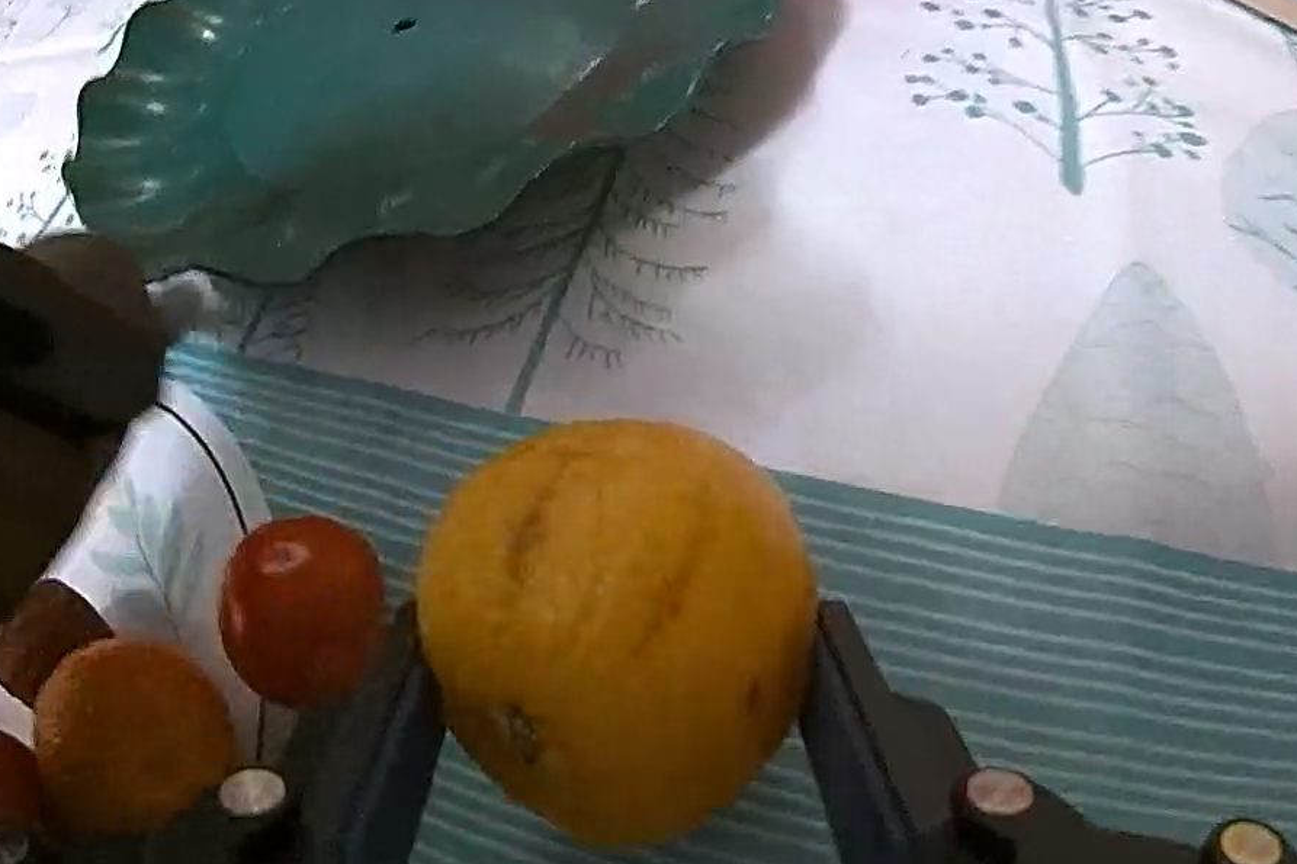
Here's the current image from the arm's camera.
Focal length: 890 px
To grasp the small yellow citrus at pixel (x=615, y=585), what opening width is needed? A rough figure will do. 5 cm
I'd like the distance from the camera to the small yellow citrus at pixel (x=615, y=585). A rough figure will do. 9 cm
